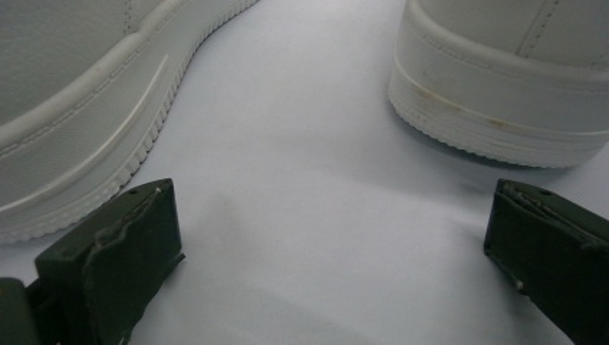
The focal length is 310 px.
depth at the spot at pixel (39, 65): 9.8 cm
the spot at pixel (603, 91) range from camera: 10.3 cm
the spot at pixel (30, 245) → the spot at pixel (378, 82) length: 18.5 cm
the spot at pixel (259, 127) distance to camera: 16.3 cm
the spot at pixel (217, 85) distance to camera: 18.4 cm
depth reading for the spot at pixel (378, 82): 18.4 cm
